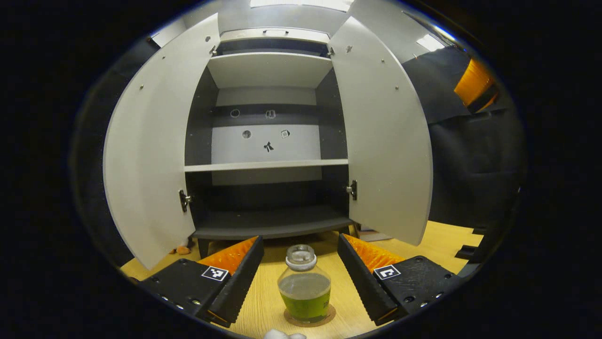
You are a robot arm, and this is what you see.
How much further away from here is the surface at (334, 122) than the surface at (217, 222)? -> 10.6 centimetres.
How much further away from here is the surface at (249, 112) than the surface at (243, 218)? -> 11.6 centimetres.
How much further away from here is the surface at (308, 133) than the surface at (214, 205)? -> 12.4 centimetres.
